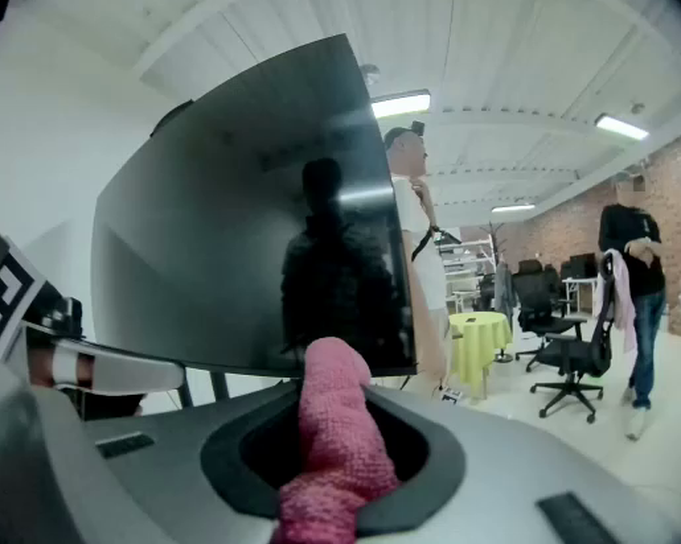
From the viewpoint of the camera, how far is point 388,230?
0.891 feet

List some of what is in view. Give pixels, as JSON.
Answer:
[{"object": "pink cloth", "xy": [331, 461]}]

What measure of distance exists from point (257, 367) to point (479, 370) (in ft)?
5.757

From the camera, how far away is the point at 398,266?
0.266 metres

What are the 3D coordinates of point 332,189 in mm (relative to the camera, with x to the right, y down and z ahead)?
(-12, -126, 295)

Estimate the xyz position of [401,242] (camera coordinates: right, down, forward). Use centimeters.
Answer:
(8.3, -4.1, 26.8)

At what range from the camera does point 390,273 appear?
26.8cm

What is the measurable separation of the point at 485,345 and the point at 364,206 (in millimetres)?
1701

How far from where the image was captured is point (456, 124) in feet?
5.937

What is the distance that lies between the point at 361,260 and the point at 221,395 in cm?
57.0

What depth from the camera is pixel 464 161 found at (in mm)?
2669

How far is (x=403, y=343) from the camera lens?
0.847ft

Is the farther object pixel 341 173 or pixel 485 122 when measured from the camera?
pixel 485 122

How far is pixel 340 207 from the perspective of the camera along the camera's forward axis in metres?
0.289

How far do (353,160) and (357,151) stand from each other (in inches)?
0.71

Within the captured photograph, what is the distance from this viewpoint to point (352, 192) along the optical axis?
0.287 metres
